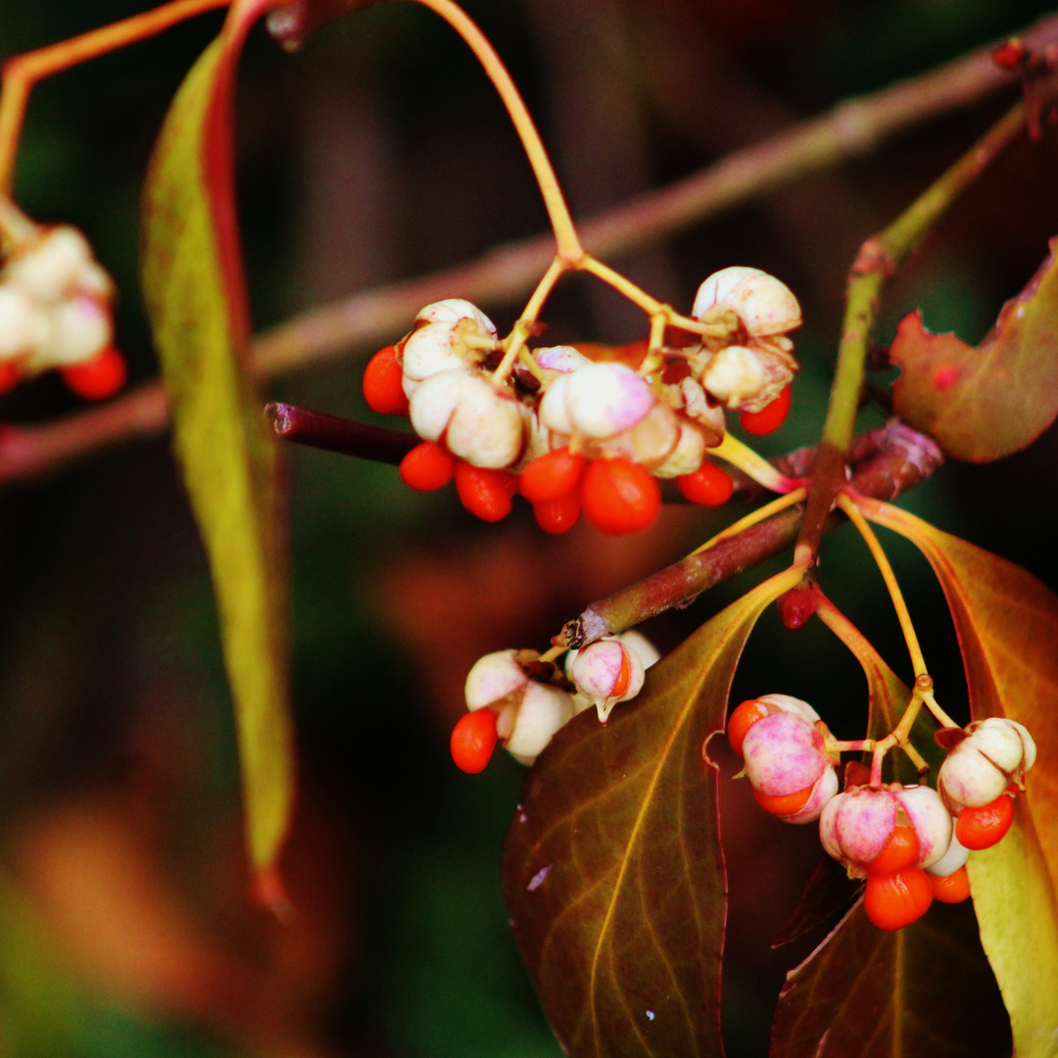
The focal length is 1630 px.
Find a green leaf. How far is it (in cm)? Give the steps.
Location: (220, 428)
Endpoints: (233, 10), (278, 897)
Apparent span = √((278 - 233)² + (897 - 10)²) = 888 px
Actual span ≈ 5.2 cm
Depth = focal length × actual span / apparent span = 1630 × 5.2 / 888 = 9.5 cm
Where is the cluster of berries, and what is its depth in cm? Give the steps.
Location: (587, 408)
Endpoints: (374, 408), (790, 380)
Apparent span = √((790 - 374)² + (408 - 380)²) = 417 px
Actual span ≈ 2.9 cm
Depth = focal length × actual span / apparent span = 1630 × 2.9 / 417 = 11.3 cm
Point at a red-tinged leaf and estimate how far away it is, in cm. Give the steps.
Location: (632, 859)
Endpoints: (589, 1057), (762, 584)
Apparent span = √((762 - 589)² + (1057 - 584)²) = 504 px
Actual span ≈ 3.8 cm
Depth = focal length × actual span / apparent span = 1630 × 3.8 / 504 = 12.3 cm
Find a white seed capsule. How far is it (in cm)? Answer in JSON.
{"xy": [985, 762], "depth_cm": 11.4}
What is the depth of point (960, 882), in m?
0.12
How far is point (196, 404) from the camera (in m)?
0.10
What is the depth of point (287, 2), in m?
0.11
